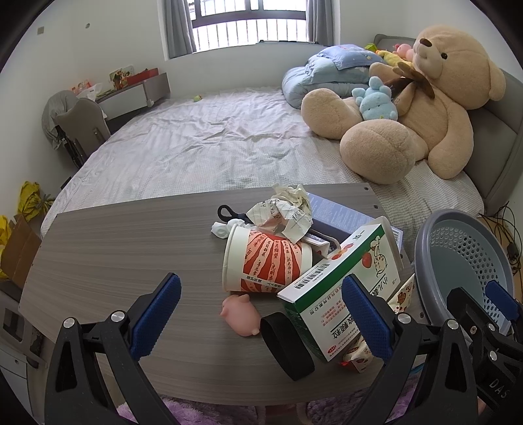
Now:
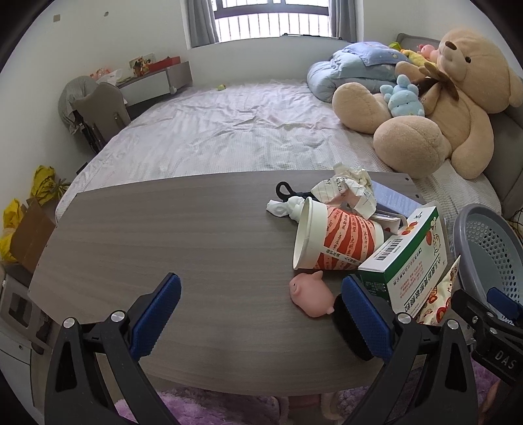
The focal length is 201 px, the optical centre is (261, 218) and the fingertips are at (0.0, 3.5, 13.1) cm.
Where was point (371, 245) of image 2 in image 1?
[296, 270]
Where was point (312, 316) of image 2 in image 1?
[241, 335]
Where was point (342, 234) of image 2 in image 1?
[261, 261]
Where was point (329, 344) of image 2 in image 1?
[261, 360]
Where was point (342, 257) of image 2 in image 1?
[264, 282]
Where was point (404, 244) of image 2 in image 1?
[328, 271]
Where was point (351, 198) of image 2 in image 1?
[283, 220]
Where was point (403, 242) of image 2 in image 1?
[328, 269]
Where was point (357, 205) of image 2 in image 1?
[285, 229]
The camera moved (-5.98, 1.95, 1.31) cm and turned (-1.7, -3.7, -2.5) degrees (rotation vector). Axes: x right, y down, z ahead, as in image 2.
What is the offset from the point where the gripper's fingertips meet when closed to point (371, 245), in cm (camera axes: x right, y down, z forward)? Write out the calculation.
In image 1: (296, 270)
Lens distortion: too large to triangulate
Depth ≈ 16.4 cm
Right of the camera ≈ 10.1 cm
Down from the camera ≈ 2.4 cm
From the fingertips = (right, down, depth) - fingertips = (10.1, 2.4, 16.4) - (0.0, 3.5, 13.1) = (10.1, -1.1, 3.3) cm
If I closed now, would that point be between the fingertips? no
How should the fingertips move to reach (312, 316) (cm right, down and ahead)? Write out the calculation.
In image 1: (241, 335)
Lens distortion: too large to triangulate
Depth ≈ 16.4 cm
Right of the camera ≈ 4.7 cm
Down from the camera ≈ 8.9 cm
From the fingertips = (right, down, depth) - fingertips = (4.7, 8.9, 16.4) - (0.0, 3.5, 13.1) = (4.7, 5.4, 3.3) cm
If I closed now, would that point be between the fingertips? no
